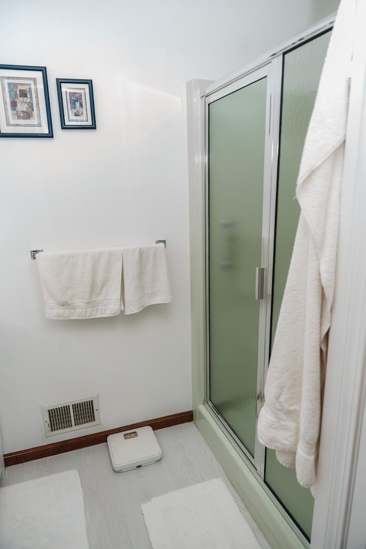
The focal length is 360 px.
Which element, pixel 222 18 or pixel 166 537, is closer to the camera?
pixel 166 537

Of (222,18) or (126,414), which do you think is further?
(126,414)

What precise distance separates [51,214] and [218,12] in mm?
1221

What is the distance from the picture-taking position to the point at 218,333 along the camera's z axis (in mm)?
1810

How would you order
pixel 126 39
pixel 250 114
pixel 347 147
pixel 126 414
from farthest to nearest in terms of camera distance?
1. pixel 126 414
2. pixel 126 39
3. pixel 250 114
4. pixel 347 147

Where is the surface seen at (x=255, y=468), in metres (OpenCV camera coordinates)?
(0.31, 0.83, 1.54)

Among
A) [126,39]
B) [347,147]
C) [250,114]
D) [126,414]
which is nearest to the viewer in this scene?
[347,147]

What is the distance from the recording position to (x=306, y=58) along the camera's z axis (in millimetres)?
1050

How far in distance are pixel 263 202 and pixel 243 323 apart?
533 mm

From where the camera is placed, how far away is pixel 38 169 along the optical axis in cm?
160

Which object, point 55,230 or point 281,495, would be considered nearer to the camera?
point 281,495

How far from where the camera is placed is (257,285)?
1.35m

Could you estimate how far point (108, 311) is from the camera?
175 cm

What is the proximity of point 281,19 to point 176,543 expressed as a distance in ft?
7.94

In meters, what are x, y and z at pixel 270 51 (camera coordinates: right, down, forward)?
(0.29, -0.73, 1.18)

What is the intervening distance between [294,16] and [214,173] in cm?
98

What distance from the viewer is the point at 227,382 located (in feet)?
5.82

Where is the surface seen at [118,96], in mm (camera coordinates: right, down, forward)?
(-295, -814, 1650)

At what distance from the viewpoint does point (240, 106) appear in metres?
1.41

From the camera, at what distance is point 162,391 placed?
6.75 ft

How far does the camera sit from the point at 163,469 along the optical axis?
5.85ft

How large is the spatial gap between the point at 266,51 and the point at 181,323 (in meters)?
1.34

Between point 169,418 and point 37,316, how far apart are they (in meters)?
0.95
